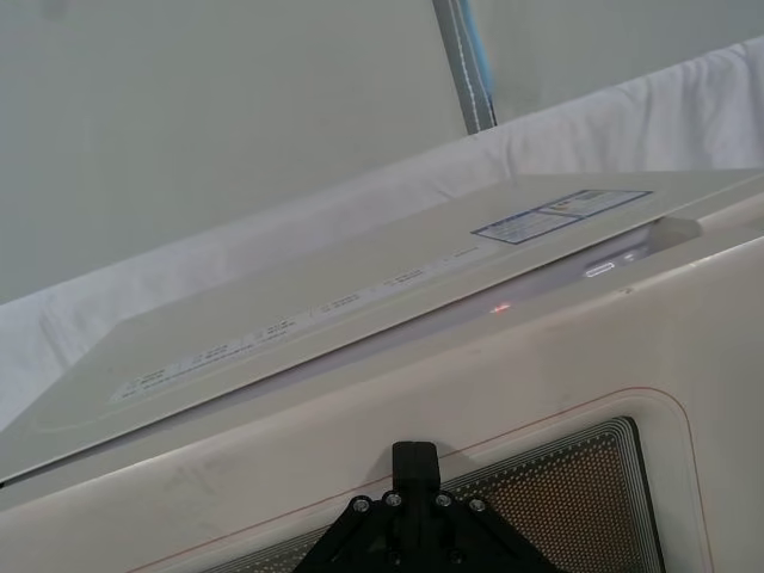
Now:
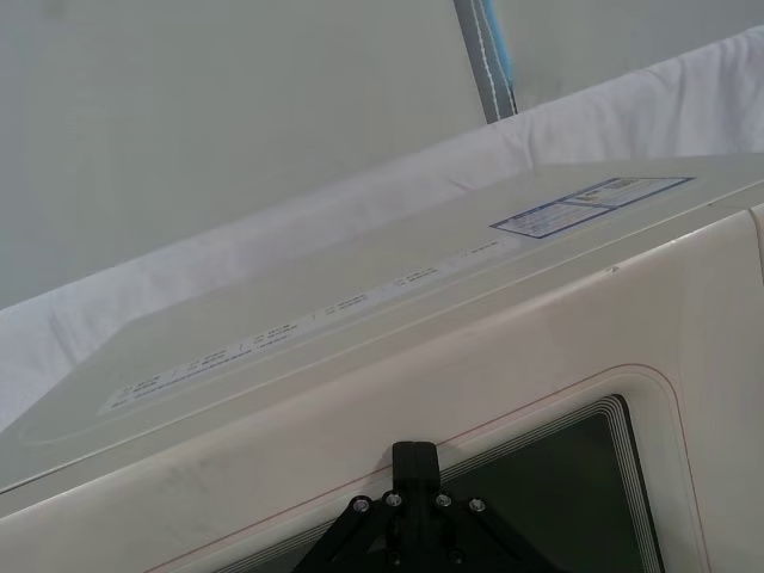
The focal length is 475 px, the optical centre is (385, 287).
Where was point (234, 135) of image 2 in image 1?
[222, 141]
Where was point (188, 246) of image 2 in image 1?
[178, 249]
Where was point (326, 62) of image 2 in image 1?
[313, 72]
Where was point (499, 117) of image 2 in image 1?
[479, 129]
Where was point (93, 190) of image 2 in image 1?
[80, 192]
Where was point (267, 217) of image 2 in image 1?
[257, 222]
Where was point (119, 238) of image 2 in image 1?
[106, 240]
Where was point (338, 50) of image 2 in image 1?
[325, 61]
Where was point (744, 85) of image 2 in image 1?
[705, 104]
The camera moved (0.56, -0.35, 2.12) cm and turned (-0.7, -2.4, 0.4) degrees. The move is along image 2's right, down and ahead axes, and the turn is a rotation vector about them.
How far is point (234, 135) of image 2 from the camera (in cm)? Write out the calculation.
In image 1: (222, 141)
Lens distortion: small
Corrected for the turn = (222, 141) rotated by (0.7, 2.4, -0.4) degrees = (242, 138)
Parallax in x = 242 − 234 = 8 px, too small to triangulate
Depth ≈ 70.2 cm
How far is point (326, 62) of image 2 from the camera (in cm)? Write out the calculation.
In image 1: (313, 72)
Lens distortion: small
Corrected for the turn = (313, 72) rotated by (0.7, 2.4, -0.4) degrees = (331, 67)
Parallax in x = 331 − 326 = 5 px, too small to triangulate
Depth ≈ 70.7 cm
